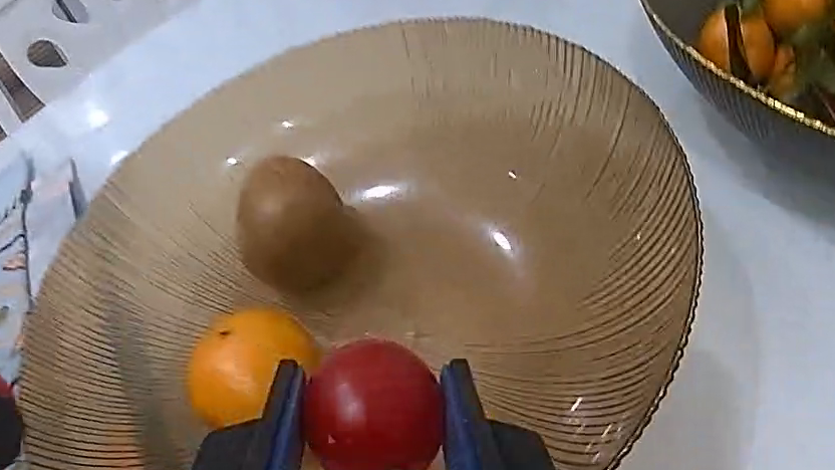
Camera-relative depth: does the tomato at pixel (x=370, y=408) move closer or farther to get to the kiwi? -> farther
Up or down in the image: which way must the tomato at pixel (x=370, y=408) move to reach the kiwi? -> up
Given a 9.8 centimeters finger opening, is the kiwi too wide? -> no
